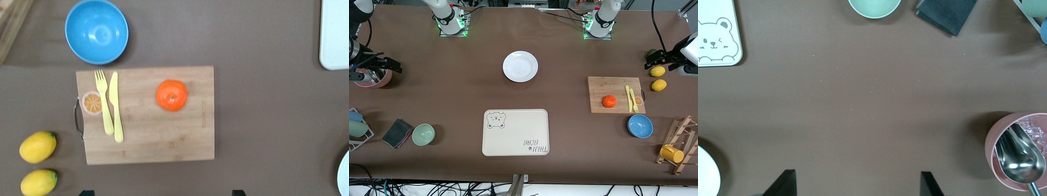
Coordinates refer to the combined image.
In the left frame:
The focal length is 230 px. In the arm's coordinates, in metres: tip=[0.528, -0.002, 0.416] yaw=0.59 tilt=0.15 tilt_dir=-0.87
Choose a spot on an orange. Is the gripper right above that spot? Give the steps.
Orange: at (171, 94)
Spot straight below the gripper: (171, 98)
Offset right in the image ≈ 0.002 m
Offset up in the image ≈ 0.007 m
Image right, in the arm's axes = (cos(yaw), sin(yaw)) = (cos(0.59), sin(0.59)) = (0.831, 0.556)
Image up, in the arm's axes = (-sin(yaw), cos(yaw)) = (-0.556, 0.831)
Move = offset right × image right + offset up × image up = 0.002 × (0.831, 0.556) + 0.007 × (-0.556, 0.831) = (-0.002, 0.007) m
New position = tip + move = (0.528, -0.002) + (-0.002, 0.007) = (0.526, 0.005) m
Length of the move = √((-0.002)² + 0.007²) = 0.007 m
Lined up (within 0.02 m)? 0.007 < 0.02, so yes
